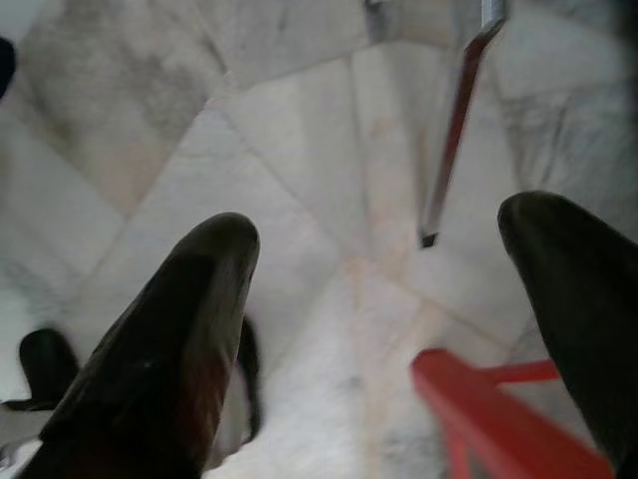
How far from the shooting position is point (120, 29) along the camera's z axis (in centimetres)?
64.2

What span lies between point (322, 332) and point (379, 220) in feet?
0.674

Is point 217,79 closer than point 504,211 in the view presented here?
No

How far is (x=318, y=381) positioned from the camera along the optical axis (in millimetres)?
643

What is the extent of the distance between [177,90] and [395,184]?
38.6 centimetres

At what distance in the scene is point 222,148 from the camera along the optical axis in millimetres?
644

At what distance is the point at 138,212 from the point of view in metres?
0.635

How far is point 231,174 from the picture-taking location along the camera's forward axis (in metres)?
0.644

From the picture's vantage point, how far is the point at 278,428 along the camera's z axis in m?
0.638

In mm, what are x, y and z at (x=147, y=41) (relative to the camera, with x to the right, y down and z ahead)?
(-283, -312, 643)

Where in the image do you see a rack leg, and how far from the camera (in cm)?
(454, 130), 46.2 cm

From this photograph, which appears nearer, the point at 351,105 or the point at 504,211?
the point at 504,211

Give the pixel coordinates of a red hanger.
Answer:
(497, 418)

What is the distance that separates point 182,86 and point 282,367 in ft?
1.584

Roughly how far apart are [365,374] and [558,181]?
0.467 metres

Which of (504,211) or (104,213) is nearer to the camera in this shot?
(504,211)

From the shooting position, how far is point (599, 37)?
2.431 feet

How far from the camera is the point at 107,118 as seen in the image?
637mm

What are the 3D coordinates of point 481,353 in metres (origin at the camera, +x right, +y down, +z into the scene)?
(0.270, 0.202, 0.664)
